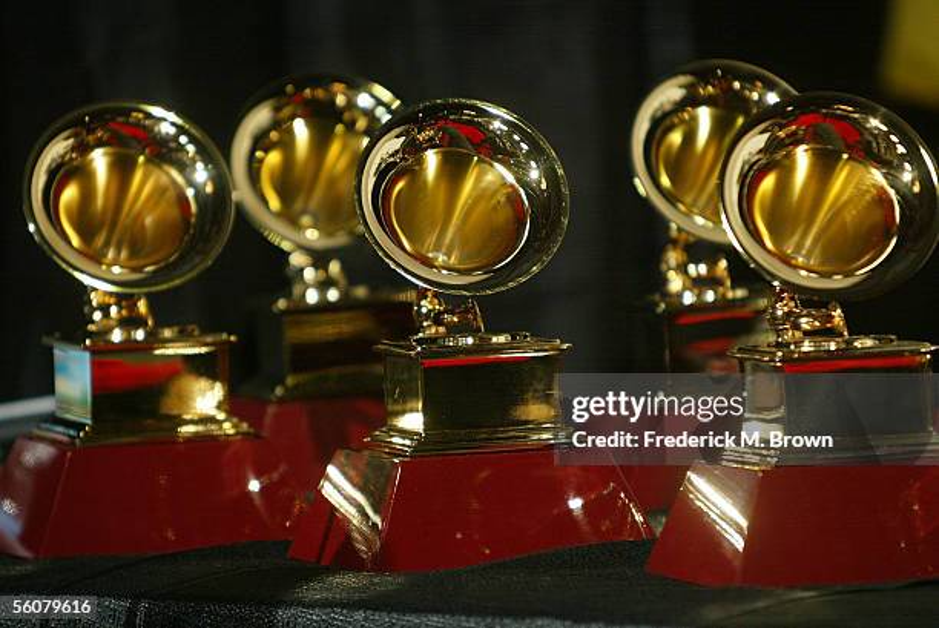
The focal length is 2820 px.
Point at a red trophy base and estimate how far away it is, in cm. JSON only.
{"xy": [459, 510], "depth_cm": 149.9}
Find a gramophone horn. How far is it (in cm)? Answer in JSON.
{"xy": [462, 197], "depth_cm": 150.1}
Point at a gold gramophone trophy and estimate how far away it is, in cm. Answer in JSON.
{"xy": [457, 367], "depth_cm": 151.2}
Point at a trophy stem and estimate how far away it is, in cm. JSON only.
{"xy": [803, 320], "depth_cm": 146.6}
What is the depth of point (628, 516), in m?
1.54
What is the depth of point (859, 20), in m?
1.89
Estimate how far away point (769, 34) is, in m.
1.95
